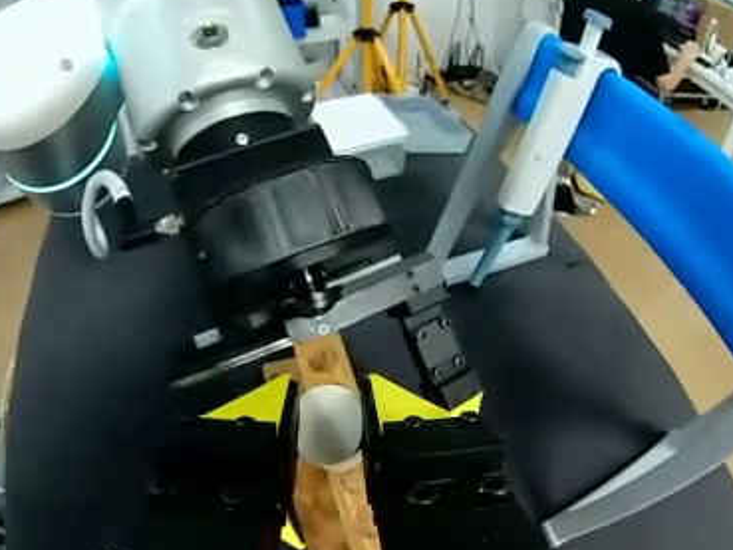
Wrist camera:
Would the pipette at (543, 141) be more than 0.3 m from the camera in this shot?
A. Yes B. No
B. No
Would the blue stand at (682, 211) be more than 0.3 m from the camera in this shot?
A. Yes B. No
B. No
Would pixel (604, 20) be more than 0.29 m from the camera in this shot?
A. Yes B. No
B. No
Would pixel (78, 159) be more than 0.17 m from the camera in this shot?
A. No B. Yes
B. Yes
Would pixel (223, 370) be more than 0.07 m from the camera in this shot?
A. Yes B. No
A. Yes
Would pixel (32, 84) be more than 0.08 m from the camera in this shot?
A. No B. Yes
B. Yes
